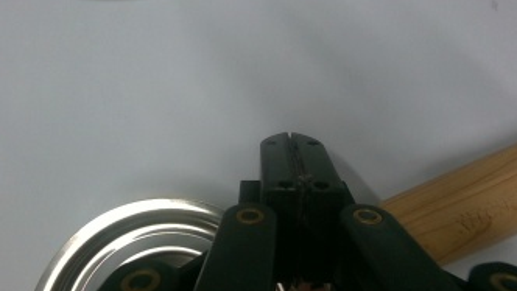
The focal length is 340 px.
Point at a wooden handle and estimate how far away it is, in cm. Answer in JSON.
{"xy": [474, 206], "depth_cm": 8.5}
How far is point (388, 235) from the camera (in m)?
0.07
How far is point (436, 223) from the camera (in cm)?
8.5
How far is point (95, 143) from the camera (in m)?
0.12
